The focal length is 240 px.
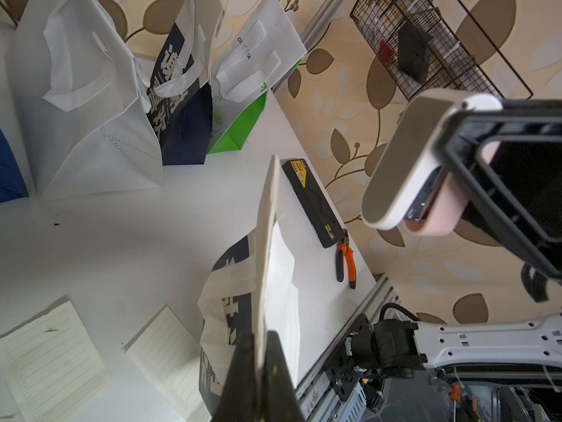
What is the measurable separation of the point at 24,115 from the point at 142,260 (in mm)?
241

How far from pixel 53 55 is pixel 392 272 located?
876 mm

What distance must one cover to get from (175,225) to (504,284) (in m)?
0.763

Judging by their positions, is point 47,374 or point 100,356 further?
point 100,356

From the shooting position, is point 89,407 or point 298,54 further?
point 298,54

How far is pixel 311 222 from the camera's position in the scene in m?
0.635

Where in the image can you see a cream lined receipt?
(269, 238)

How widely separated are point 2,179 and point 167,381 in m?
0.295

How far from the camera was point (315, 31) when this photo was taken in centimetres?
74.2

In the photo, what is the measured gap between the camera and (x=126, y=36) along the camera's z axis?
0.474 metres

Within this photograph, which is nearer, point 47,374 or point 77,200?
point 47,374

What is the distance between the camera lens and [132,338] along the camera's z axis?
28.5 cm

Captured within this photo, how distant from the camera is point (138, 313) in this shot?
300mm

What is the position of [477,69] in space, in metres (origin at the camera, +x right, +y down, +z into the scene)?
(0.421, -0.287, 0.550)

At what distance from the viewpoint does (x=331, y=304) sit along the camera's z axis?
1.817 feet

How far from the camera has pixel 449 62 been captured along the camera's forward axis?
1.864 ft

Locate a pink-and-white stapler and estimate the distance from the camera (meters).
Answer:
[400,164], 0.113 meters

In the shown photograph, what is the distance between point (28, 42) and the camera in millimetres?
276

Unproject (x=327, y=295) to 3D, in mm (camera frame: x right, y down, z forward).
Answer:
(106, 183, 559)
